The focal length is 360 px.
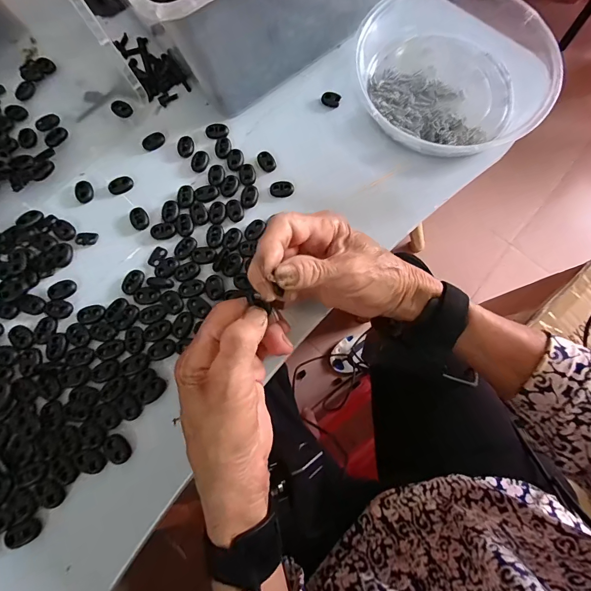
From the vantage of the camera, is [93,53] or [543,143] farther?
[543,143]

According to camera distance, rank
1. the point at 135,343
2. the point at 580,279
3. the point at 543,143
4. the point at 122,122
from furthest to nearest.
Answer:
1. the point at 543,143
2. the point at 580,279
3. the point at 122,122
4. the point at 135,343

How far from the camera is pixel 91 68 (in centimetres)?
38.1

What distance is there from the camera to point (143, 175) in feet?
1.157

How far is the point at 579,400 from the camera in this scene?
25.8 centimetres

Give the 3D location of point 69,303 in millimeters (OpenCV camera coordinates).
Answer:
(-188, 5, 328)

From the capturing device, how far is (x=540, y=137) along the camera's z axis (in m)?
1.301

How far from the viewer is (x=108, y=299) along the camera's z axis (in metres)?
0.325

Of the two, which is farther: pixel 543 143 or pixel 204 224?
pixel 543 143

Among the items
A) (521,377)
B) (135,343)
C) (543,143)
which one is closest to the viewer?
(521,377)

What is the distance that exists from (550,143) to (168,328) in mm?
1620

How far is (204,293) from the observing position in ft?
1.050

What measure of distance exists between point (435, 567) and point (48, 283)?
39.6 cm

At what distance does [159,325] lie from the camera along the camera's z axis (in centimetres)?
31.8

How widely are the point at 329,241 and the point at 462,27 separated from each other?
0.300 m

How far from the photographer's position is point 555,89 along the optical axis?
0.287 meters

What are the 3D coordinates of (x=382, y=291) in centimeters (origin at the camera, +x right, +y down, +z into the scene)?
(6.4, -0.4, 25.5)

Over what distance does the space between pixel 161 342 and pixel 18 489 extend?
13.4 centimetres

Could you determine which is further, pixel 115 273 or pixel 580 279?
pixel 580 279

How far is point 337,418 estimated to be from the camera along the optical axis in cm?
80.3

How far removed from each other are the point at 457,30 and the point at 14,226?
1.543 ft

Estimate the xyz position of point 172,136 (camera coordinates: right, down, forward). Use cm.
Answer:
(-12.0, -15.9, 35.8)

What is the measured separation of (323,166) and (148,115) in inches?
7.23
